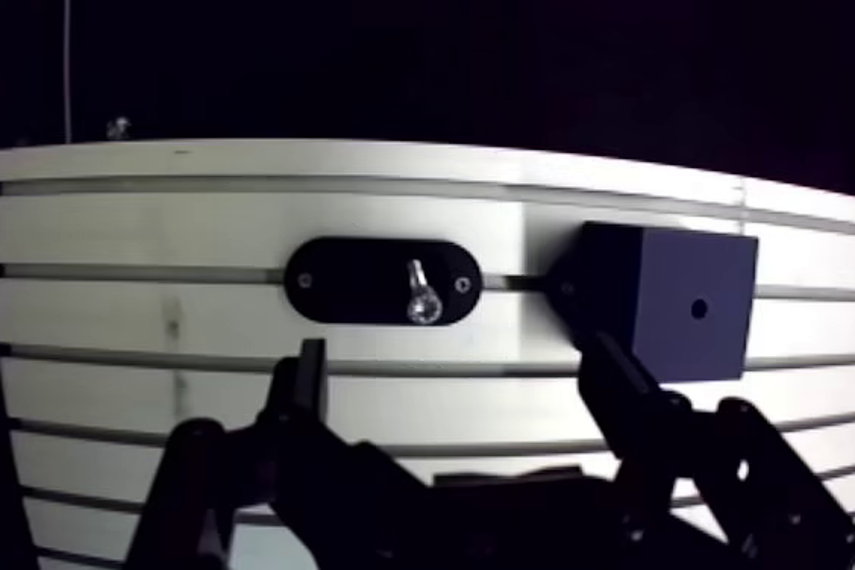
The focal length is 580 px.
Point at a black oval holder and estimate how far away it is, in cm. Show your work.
Pixel: (346, 272)
Endpoints: (284, 278), (482, 284)
Apparent span = √((482 − 284)² + (284 − 278)²) = 198 px
True span ≈ 10.5 cm
Distance from the camera = focal length × true span / apparent span = 580 × 10.5 / 198 = 30.8 cm
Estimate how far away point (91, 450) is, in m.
0.33
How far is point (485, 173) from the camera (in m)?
0.30
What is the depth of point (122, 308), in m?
0.31
